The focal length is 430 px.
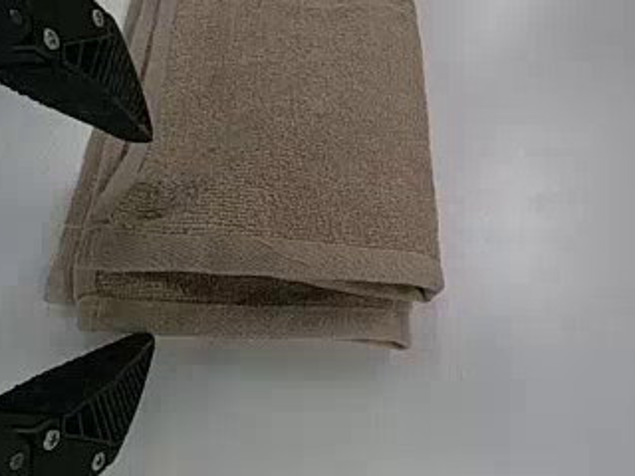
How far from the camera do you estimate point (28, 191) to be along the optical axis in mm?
200

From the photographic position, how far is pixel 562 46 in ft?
1.23

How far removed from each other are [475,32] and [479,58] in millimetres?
29

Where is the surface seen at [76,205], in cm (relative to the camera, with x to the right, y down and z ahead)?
(-11.3, -1.5, 20.1)

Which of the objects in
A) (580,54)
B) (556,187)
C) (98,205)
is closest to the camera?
(98,205)

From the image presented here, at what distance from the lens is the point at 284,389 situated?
0.19 m

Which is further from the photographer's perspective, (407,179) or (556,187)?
(556,187)

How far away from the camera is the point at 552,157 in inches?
12.17

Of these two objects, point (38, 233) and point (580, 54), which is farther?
point (580, 54)

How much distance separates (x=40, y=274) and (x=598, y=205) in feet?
1.12

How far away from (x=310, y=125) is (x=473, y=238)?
12.2 cm

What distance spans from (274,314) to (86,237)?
9.5 centimetres

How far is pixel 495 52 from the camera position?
0.34 m

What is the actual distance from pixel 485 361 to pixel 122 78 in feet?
0.70

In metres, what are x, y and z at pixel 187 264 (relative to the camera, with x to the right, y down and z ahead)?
(-0.057, 0.012, 0.190)

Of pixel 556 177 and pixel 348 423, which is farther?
pixel 556 177

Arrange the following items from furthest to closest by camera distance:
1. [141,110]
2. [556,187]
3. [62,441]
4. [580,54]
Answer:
1. [580,54]
2. [556,187]
3. [141,110]
4. [62,441]

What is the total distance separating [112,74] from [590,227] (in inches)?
11.70

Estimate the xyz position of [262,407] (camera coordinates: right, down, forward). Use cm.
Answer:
(-2.4, 7.4, 18.8)

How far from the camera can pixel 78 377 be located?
0.14 m

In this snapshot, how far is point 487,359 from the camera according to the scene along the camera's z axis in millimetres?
228

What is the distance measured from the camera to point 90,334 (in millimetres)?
199

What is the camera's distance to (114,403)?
0.474ft
